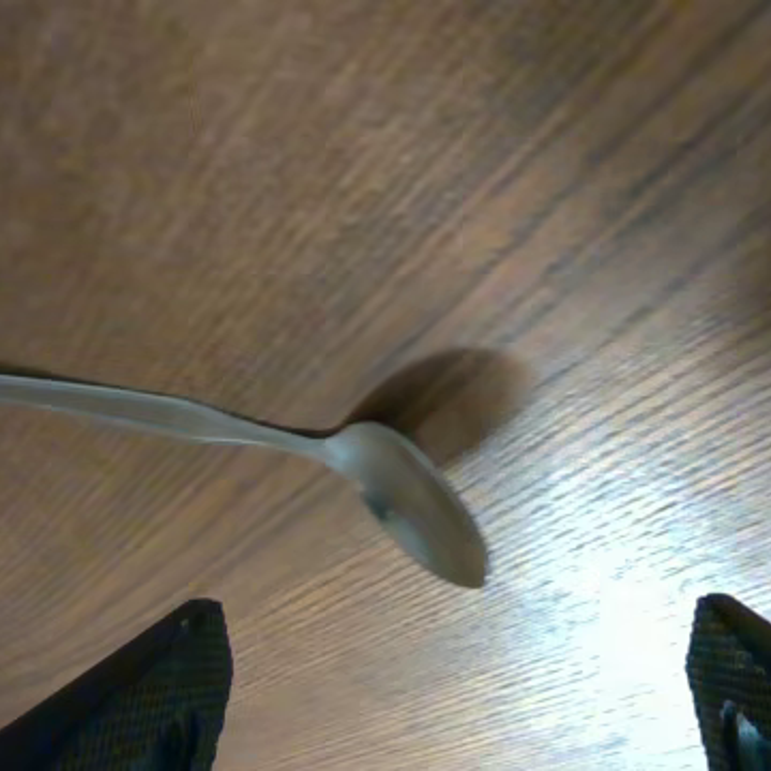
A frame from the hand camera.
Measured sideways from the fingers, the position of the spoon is 1 cm left.
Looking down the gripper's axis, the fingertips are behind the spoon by 3 cm.
